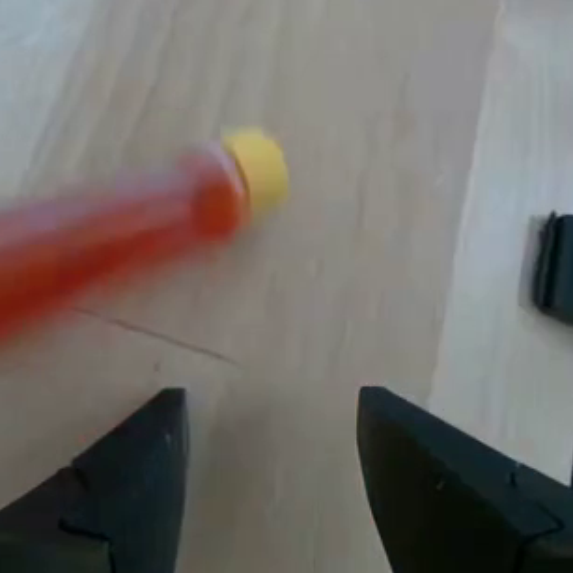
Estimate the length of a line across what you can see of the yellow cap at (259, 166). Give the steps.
Physical size ≈ 1.6 cm
Edge pixels: (245, 129), (275, 205)
Apparent size = √((275 - 245)² + (205 - 129)²) = 82 px
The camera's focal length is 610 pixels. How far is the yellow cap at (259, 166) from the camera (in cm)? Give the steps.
Distance from the camera = focal length × physical size / apparent size = 610 × 1.6 / 82 = 11.9 cm
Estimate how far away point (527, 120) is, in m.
0.157
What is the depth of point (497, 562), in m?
0.063
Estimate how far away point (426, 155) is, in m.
0.143
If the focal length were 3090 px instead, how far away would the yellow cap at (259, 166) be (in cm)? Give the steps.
Distance from the camera = focal length × physical size / apparent size = 3090 × 1.6 / 82 = 60.3 cm
